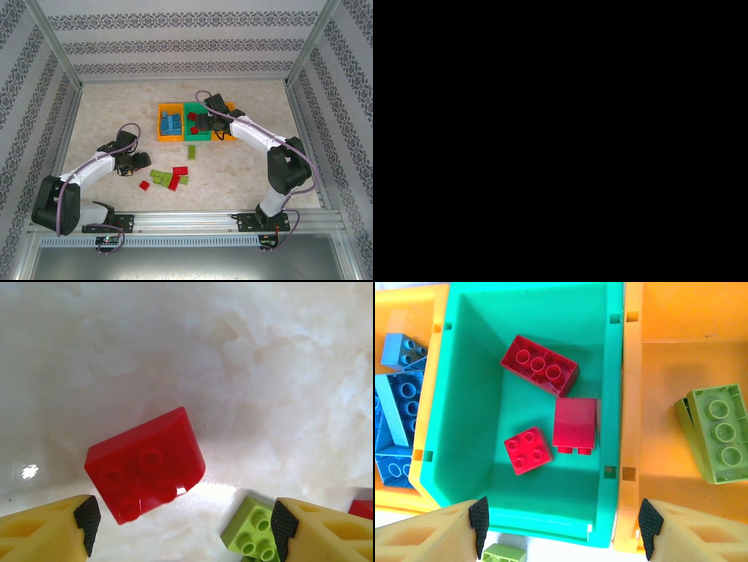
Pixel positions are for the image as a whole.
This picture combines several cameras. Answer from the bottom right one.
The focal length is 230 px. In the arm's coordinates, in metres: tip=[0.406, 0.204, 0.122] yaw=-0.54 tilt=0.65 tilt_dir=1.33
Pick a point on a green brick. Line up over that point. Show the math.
Green brick: pixel (718, 435)
Going straight down, the gripper lands at: (589, 486)
Gap right in the picture ≈ 0.090 m
Gap up in the picture ≈ 0.038 m
Picture right, in the arm's axes = (cos(yaw), sin(yaw)) = (cos(-0.54), sin(-0.54)) = (0.858, -0.514)
Picture up, in the arm's axes = (-sin(yaw), cos(yaw)) = (0.514, 0.858)
Move = gap right × picture right + gap up × picture up = 0.090 × (0.858, -0.514) + 0.038 × (0.514, 0.858) = (0.097, -0.014) m
Goal = tip + move = (0.406, 0.204) + (0.097, -0.014) = (0.503, 0.190) m
Distance to move = √(0.097² + (-0.014)²) = 0.098 m
Lined up to begin with (within 0.02 m)? 0.098 ≥ 0.02, so no
